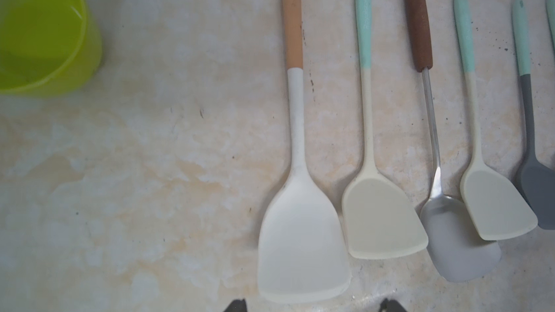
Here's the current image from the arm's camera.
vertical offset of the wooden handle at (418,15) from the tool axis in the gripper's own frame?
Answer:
Up 13.5 cm
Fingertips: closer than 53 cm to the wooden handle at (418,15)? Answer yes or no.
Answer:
Yes
